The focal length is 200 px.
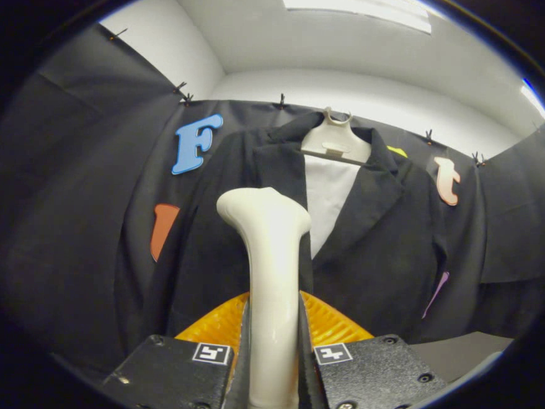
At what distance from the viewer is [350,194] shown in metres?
0.239

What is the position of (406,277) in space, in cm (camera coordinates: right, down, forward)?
(17.4, 10.7, 19.9)

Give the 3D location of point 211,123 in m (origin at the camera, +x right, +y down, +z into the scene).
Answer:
(-0.303, -0.464, 0.885)

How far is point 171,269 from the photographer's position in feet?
0.734

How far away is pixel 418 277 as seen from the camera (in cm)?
19.9

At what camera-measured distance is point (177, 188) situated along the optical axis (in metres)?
0.811

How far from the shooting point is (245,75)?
6.137 ft

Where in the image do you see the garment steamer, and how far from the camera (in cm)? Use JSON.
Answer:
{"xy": [269, 266], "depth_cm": 12.2}

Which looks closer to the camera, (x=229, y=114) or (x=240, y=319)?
(x=240, y=319)

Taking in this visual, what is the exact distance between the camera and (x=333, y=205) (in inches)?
9.85

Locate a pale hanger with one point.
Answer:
[335, 141]

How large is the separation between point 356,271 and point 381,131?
2.996ft

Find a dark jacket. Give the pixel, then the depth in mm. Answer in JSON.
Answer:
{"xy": [371, 234], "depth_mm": 222}

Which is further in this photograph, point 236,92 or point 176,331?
point 236,92

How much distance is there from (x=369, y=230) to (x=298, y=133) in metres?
0.206

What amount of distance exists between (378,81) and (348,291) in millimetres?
2225

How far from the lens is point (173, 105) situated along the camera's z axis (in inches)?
34.85

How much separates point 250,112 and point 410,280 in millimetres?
1044

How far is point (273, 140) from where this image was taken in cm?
29.2

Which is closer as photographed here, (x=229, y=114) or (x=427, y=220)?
(x=427, y=220)
